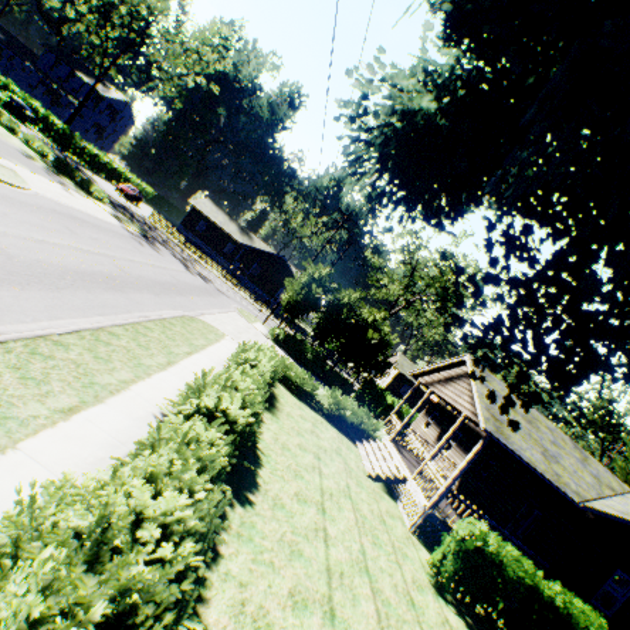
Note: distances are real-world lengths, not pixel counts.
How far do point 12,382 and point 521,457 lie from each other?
566 inches

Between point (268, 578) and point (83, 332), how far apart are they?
23.9 feet

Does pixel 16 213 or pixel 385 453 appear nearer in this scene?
pixel 16 213

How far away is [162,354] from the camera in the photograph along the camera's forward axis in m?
13.8

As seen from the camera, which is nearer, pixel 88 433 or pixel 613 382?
pixel 88 433

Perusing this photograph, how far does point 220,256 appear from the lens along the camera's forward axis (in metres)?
67.9

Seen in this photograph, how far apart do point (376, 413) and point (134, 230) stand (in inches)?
929

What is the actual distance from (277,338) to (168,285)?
11.5 metres

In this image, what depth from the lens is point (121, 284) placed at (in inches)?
719

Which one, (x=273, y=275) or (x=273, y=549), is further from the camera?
(x=273, y=275)

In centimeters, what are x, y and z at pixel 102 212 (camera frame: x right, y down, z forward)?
(-1432, -684, 3180)

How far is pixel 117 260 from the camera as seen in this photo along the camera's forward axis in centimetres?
2161

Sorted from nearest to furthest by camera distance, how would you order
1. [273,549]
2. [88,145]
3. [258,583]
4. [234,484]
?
[258,583] < [273,549] < [234,484] < [88,145]

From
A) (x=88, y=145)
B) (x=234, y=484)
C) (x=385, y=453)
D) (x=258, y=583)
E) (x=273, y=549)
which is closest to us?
(x=258, y=583)

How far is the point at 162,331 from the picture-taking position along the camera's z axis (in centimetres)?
1599

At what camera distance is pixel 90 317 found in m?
12.8

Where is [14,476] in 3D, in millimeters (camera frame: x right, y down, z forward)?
(-3767, 2038, 5707)

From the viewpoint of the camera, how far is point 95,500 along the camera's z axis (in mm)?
4992

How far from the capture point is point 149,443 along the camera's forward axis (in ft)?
25.3

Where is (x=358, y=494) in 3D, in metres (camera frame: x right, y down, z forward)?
(1.49, 6.20, 15.16)

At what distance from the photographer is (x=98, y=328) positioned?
12.1m

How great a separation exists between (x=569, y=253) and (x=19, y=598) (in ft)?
26.9

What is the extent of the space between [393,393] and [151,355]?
56514 millimetres
